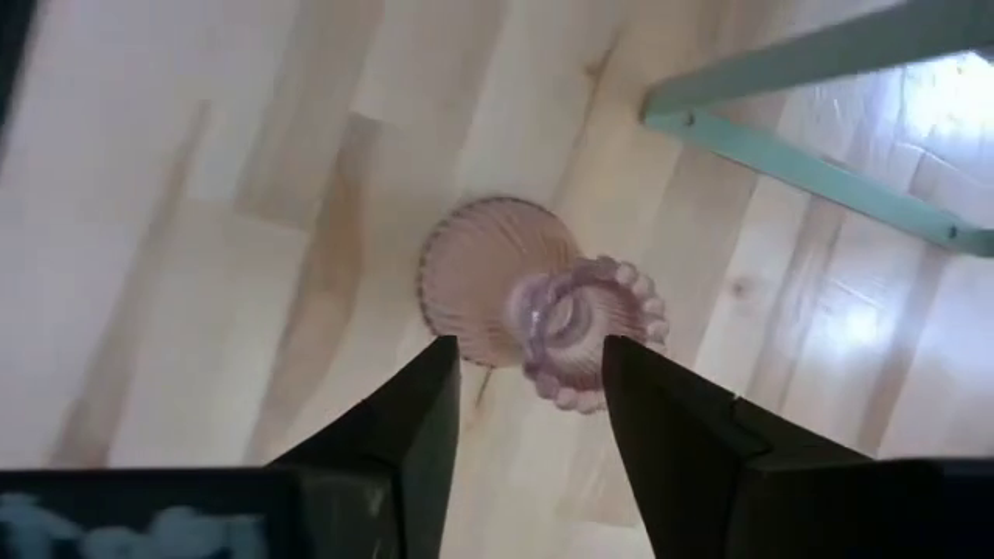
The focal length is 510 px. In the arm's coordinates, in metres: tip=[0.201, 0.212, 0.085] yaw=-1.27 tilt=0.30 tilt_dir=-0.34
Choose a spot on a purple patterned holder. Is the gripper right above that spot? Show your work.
Purple patterned holder: pixel (491, 261)
Spot straight below the gripper: (476, 297)
Error right in the picture: about 0.006 m
Error up in the picture: about 0.014 m
Picture right, in the arm's axes = (cos(yaw), sin(yaw)) = (cos(-1.27), sin(-1.27)) = (0.296, -0.955)
Picture up, in the arm's axes = (-sin(yaw), cos(yaw)) = (0.955, 0.296)
Move = error right * picture right + error up * picture up = 0.006 * (0.296, -0.955) + 0.014 * (0.955, 0.296) = (0.015, -0.002) m
Target = tip + move = (0.201, 0.212) + (0.015, -0.002) = (0.216, 0.210) m
Distance to move = sqrt(0.015^2 + (-0.002)^2) = 0.015 m
Lined up (within 0.02 m)? 0.015 < 0.02, so yes
